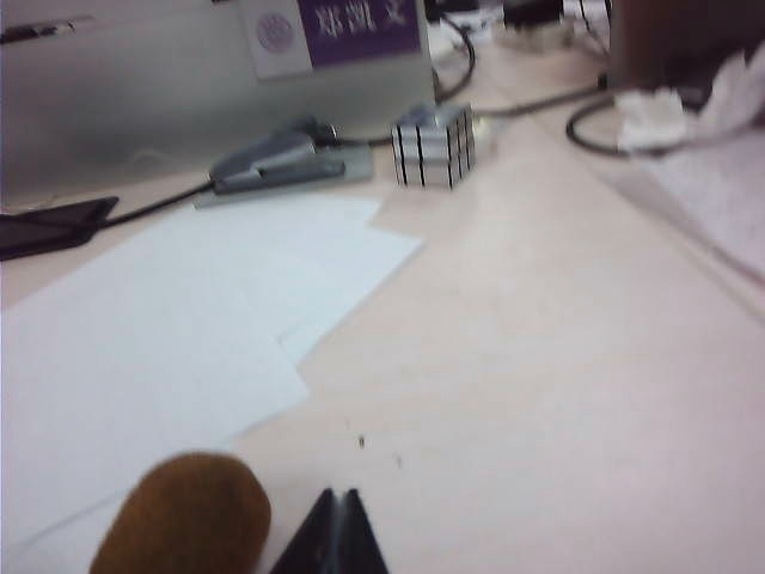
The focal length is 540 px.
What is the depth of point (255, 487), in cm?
22.0
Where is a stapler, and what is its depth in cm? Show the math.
Location: (299, 158)
Opposite edges: (212, 169), (361, 144)
Size in the image = √((361 - 212)² + (169 - 144)²) = 151 px
Real size ≈ 16.6 cm
Distance = focal length × real size / size in the image = 540 × 16.6 / 151 = 59.4 cm
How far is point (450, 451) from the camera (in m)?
0.264
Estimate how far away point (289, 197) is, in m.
0.540
